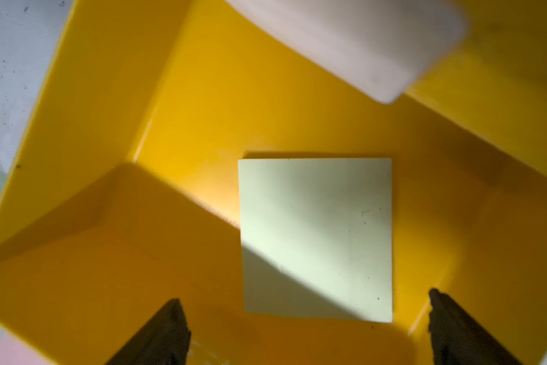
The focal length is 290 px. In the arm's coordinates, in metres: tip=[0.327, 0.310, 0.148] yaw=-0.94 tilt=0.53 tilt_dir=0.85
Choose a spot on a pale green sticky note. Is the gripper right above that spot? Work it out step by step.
Pale green sticky note: at (314, 205)
Going straight down, the gripper lands at: (314, 256)
Offset right in the image ≈ 0.000 m
Offset up in the image ≈ 0.024 m
Image right, in the arm's axes = (cos(yaw), sin(yaw)) = (cos(-0.94), sin(-0.94)) = (0.590, -0.808)
Image up, in the arm's axes = (-sin(yaw), cos(yaw)) = (0.808, 0.590)
Move = offset right × image right + offset up × image up = 0.000 × (0.590, -0.808) + 0.024 × (0.808, 0.590) = (0.019, 0.014) m
Goal = tip + move = (0.327, 0.310) + (0.019, 0.014) = (0.346, 0.324) m
Length of the move = √(0.019² + 0.014²) = 0.024 m
Lined up (within 0.02 m)? 0.024 ≥ 0.02, so no
